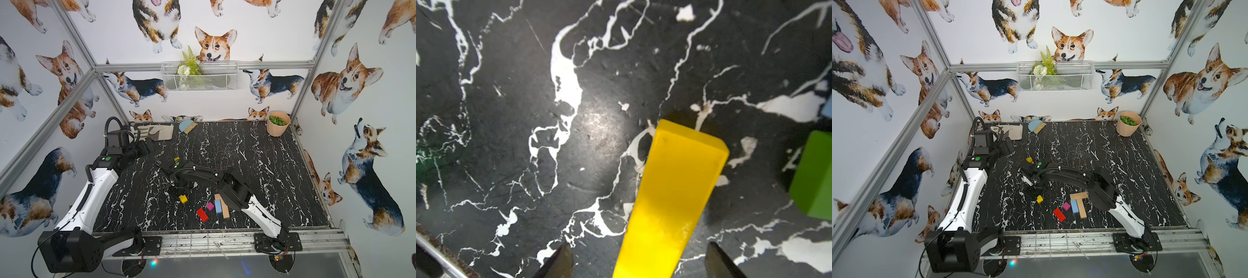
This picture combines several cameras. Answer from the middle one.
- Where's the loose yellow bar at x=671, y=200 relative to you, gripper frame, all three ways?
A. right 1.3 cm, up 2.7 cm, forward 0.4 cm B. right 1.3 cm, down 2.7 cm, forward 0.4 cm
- A
